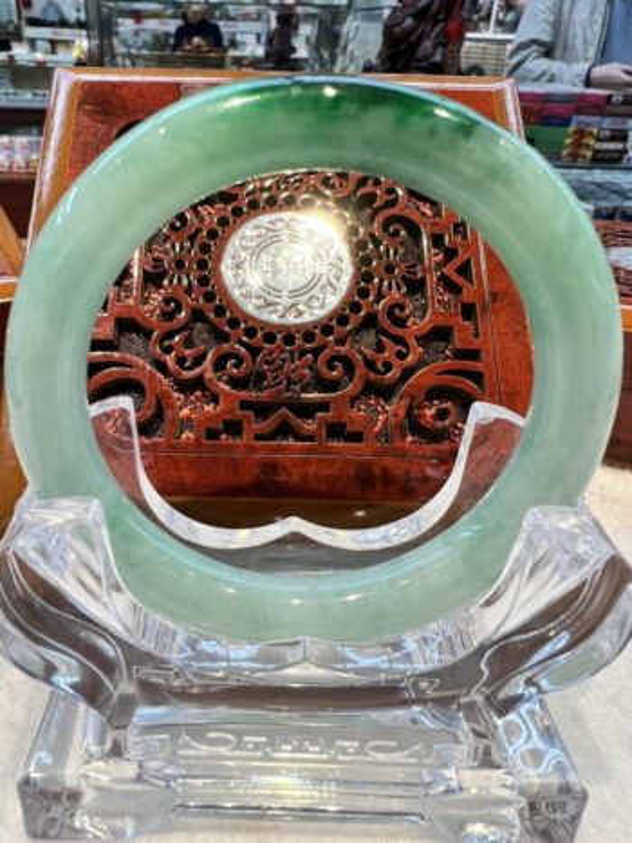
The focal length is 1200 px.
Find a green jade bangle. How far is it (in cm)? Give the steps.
Pixel: (311, 143)
Opposite edges: (8, 360), (614, 316)
Apparent size = sqrt((614 - 8)**2 + (360 - 316)**2) = 608 px
Real size ~ 8.3 cm
Depth = focal length * real size / apparent size = 1200 * 8.3 / 608 = 16.4 cm
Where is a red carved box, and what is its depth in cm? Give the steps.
Pixel: (309, 349)
Opposite edges: (38, 183), (522, 410)
Apparent size = sqrt((522 - 38)**2 + (410 - 183)**2) = 535 px
Real size ~ 9.9 cm
Depth = focal length * real size / apparent size = 1200 * 9.9 / 535 = 22.2 cm
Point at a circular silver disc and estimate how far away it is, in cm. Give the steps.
Pixel: (288, 268)
Opposite edges: (223, 271), (351, 262)
Apparent size = sqrt((351 - 223)**2 + (271 - 262)**2) = 128 px
Real size ~ 2.4 cm
Depth = focal length * real size / apparent size = 1200 * 2.4 / 128 = 22.5 cm
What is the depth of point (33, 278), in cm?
16.2
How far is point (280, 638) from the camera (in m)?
0.172
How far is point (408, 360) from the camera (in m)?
0.221
